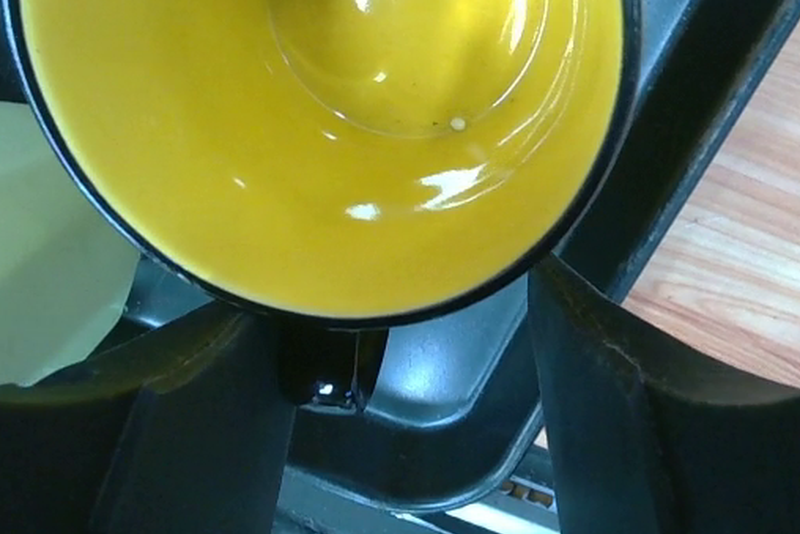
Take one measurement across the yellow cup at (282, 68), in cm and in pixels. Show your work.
Actual size ≈ 8.8 cm
Edges: (19, 68), (635, 68)
Size in the image = 635 - 19 = 616 px
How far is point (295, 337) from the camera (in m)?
0.118
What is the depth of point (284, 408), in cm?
11.9
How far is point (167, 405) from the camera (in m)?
0.070
